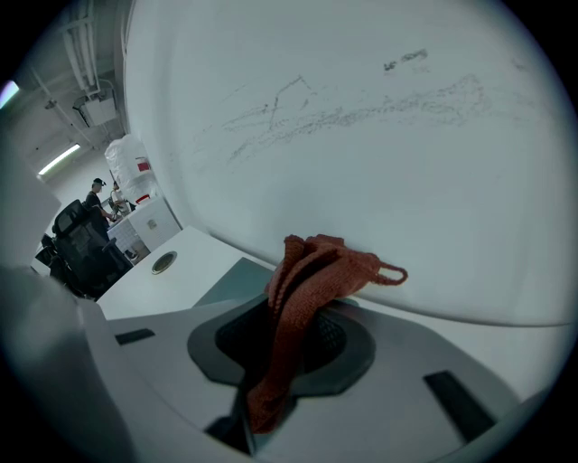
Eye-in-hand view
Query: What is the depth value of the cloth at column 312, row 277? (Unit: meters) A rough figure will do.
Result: Estimated at 0.08m.
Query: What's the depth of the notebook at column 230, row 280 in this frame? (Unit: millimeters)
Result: Somewhere near 148mm.
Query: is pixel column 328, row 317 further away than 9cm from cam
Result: no
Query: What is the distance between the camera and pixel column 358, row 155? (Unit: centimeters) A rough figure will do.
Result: The camera is 7cm from pixel column 358, row 155.
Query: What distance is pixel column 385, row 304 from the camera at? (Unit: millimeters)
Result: Approximately 107mm.
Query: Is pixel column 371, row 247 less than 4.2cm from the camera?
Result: no
